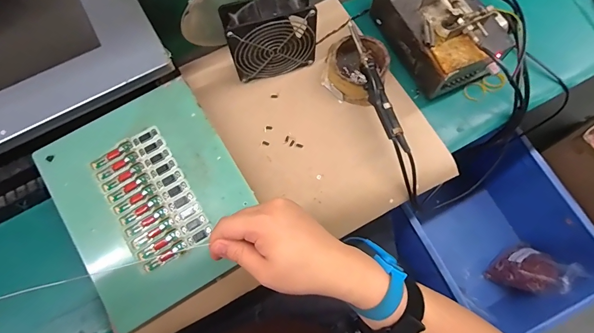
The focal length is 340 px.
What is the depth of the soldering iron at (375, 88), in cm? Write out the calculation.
Opposite edges: (351, 22), (399, 146)
Physical span across the view ≈ 18.0 cm
Span in the image = sqrt((399 - 351)^2 + (146 - 22)^2) = 133 px
Depth = focal length * physical span / span in the image = 340 * 18.0 / 133 = 46.0 cm
